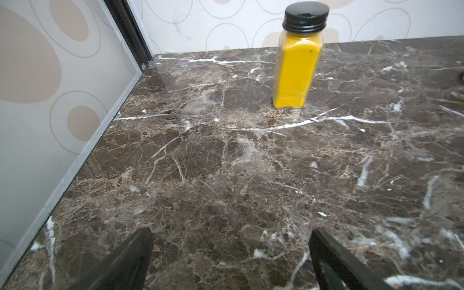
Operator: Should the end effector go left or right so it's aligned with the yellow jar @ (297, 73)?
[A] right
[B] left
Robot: A
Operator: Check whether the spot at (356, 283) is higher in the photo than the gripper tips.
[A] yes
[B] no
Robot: B
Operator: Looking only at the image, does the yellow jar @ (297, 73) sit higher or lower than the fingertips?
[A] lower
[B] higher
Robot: B
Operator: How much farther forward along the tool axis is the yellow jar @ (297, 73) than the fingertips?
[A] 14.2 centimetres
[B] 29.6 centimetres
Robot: A
